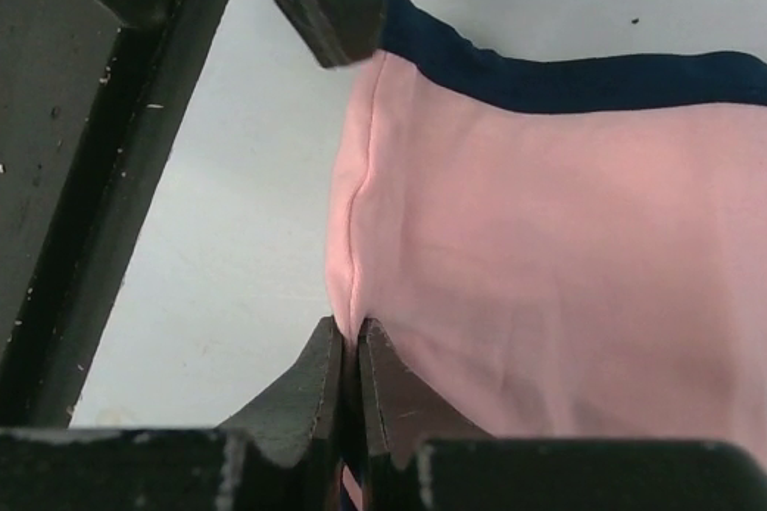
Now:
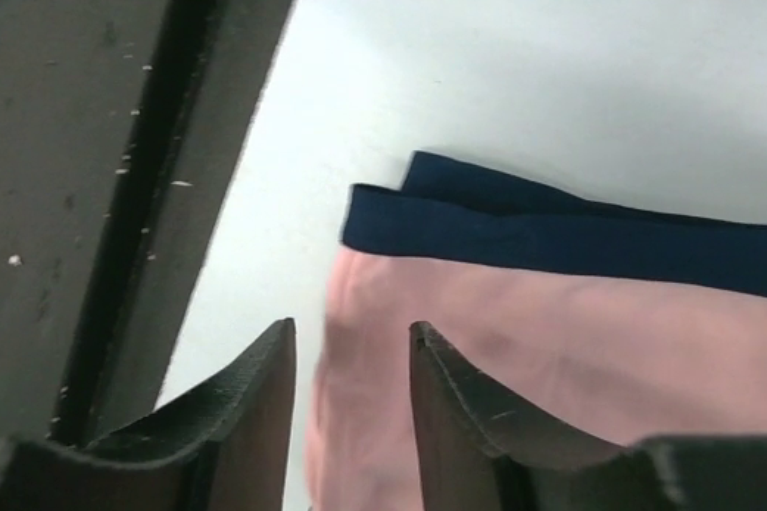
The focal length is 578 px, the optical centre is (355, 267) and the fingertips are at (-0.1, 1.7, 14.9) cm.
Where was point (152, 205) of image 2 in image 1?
[128, 128]
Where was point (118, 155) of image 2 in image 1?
[101, 67]
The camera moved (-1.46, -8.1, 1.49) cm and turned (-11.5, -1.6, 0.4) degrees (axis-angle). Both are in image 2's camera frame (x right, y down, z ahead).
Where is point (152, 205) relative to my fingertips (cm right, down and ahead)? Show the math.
Match in image 1: (128, 128)
Lens distortion: small
Without the rotation = (128, 128) rotated by (11.5, 1.6, -0.4) degrees = (129, 1)
Disparity in y = 1 - 205 = -204 px
Pixels from centre = 1 - 267 = -266 px
Depth = (focal length * move down - pixels from centre * move ahead) / disparity = (578 * (-8.1) - (-266) * 1.49) / (-204) = (-4681.8 - (-396.34)) / (-204) = -4285.46 / (-204) = 21.0 cm
Right of the camera = (x - centre x) * depth / focal length = (152 - 355) * 21.0 / 578 = -7.4 cm
Down from the camera = (y - centre y) * depth / focal length = (205 - 267) * 21.0 / 578 = -2.3 cm
From the fingertips = (right, down, depth) - fingertips = (-7.4, -2.3, 21.0) - (-0.1, 1.7, 14.9) = (-7.3, -4.0, 6.1) cm
Between the fingers? no
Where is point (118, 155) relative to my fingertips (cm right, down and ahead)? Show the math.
Match in image 1: (101, 67)
Lens distortion: small
Without the rotation = (101, 67) rotated by (11.5, 1.6, -0.4) degrees = (95, -69)
Disparity in y = -69 - 155 = -224 px
Pixels from centre = -69 - 267 = -336 px
Depth = (focal length * move down - pixels from centre * move ahead) / disparity = (578 * (-8.1) - (-336) * 1.49) / (-224) = (-4681.8 - (-500.64)) / (-224) = -4181.16 / (-224) = 18.7 cm
Right of the camera = (x - centre x) * depth / focal length = (118 - 355) * 18.7 / 578 = -7.7 cm
Down from the camera = (y - centre y) * depth / focal length = (155 - 267) * 18.7 / 578 = -3.6 cm
From the fingertips = (right, down, depth) - fingertips = (-7.7, -3.6, 18.7) - (-0.1, 1.7, 14.9) = (-7.6, -5.3, 3.8) cm
Between the fingers? no
